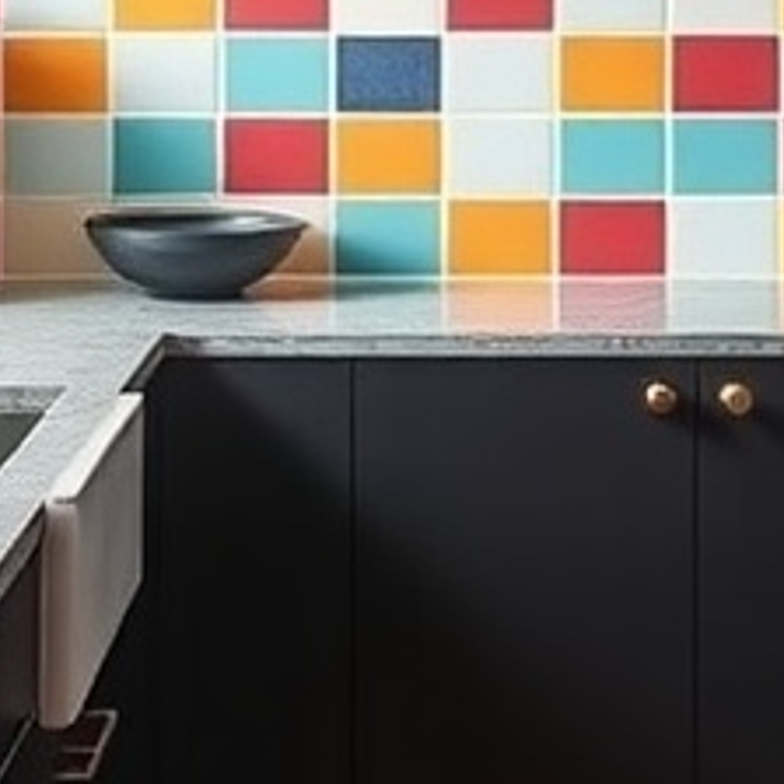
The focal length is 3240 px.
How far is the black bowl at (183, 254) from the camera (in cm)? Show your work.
Endpoints: (86, 238), (305, 238)
Physical size ≈ 24.7 cm
Size in the image = 305 - 86 = 219 px
Depth = focal length · physical size / size in the image = 3240 · 24.7 / 219 = 365.4 cm
